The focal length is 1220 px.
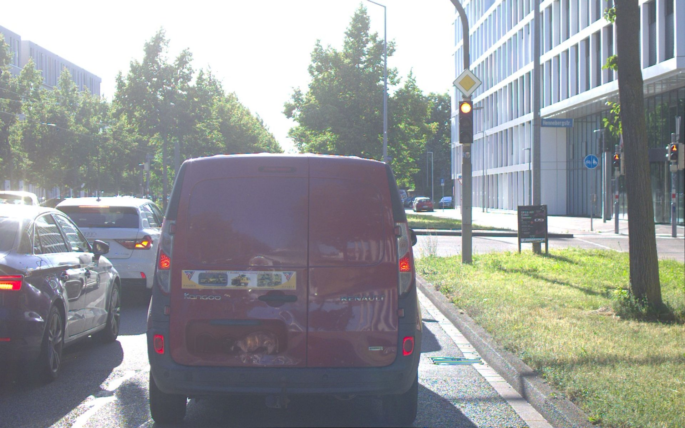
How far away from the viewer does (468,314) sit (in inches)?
575

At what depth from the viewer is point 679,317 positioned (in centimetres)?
1345

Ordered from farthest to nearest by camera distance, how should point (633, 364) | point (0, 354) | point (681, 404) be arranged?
point (633, 364) > point (0, 354) > point (681, 404)

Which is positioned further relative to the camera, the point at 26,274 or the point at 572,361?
the point at 572,361

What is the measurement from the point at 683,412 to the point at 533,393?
163 cm

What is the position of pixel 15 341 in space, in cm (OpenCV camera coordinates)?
(-238, 96, 894)

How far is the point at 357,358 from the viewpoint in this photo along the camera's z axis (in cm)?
748

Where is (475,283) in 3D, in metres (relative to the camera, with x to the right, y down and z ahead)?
(2.04, 1.10, 18.41)

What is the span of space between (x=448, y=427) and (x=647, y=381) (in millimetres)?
1919

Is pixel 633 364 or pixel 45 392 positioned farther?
pixel 633 364

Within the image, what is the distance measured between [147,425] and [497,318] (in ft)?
21.6

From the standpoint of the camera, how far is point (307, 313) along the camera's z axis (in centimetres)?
752

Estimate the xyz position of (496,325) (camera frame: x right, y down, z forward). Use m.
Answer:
(1.67, 1.23, 13.01)

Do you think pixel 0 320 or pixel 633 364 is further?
pixel 633 364

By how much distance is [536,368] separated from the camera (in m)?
10.2

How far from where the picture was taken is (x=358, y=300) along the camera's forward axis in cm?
751

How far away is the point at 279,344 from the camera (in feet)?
24.8

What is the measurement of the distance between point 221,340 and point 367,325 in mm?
906

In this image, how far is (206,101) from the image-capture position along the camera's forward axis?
6830cm

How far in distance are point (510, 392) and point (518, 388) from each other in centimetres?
21

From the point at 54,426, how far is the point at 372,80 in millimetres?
59373

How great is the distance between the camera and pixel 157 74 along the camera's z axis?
67.6 metres

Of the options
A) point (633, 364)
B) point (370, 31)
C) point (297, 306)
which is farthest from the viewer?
point (370, 31)
